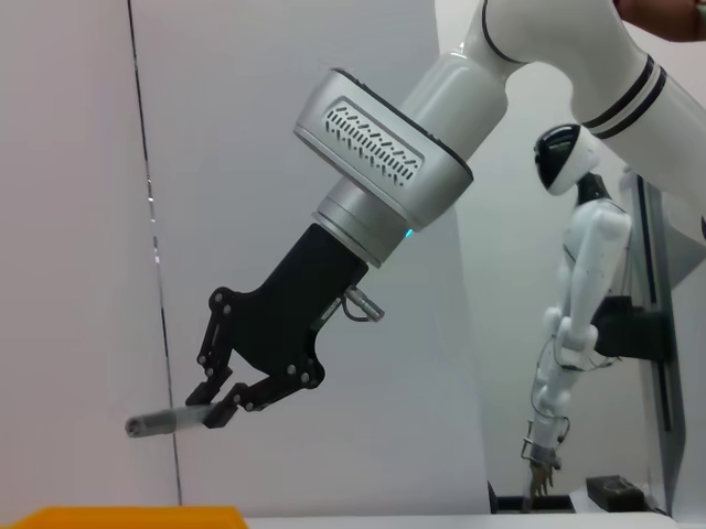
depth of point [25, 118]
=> The depth is 26.7in.
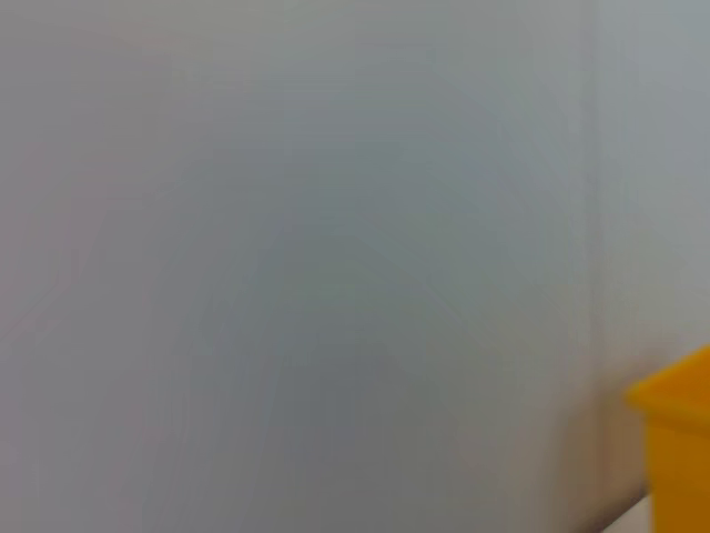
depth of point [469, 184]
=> The depth is 14.9in.
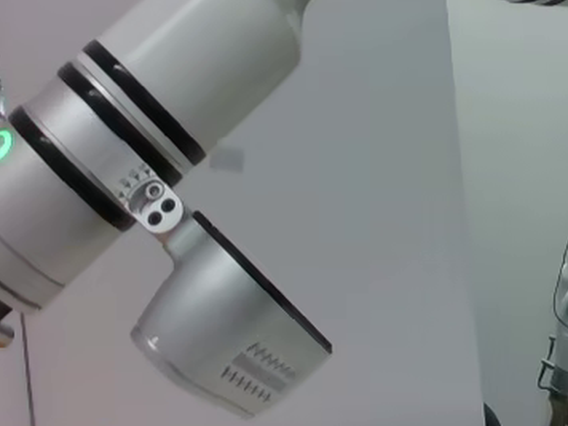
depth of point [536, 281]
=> The depth is 99.5in.
